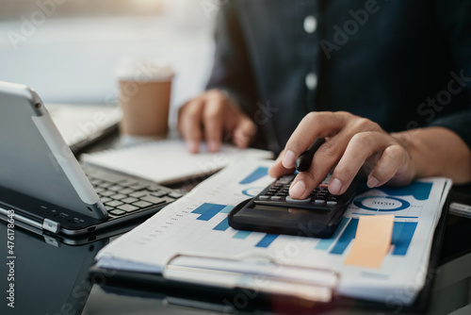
- Before I do anything, I need to know how wide the orange sticky note at pixel (371,240) is.
- about 2.8 cm
- how long is the coffee cup lid at pixel (143,70) actually, not in the image
- about 7.5 cm
- Give the true size of the paper coffee cup at pixel (144,96) along its longest axis.
- about 10.1 cm
- Hey, how wide's the pen at pixel (308,156)?
- about 1.0 cm
- Camera-to-coffee cup lid at pixel (143,70) range?
- about 96.3 cm
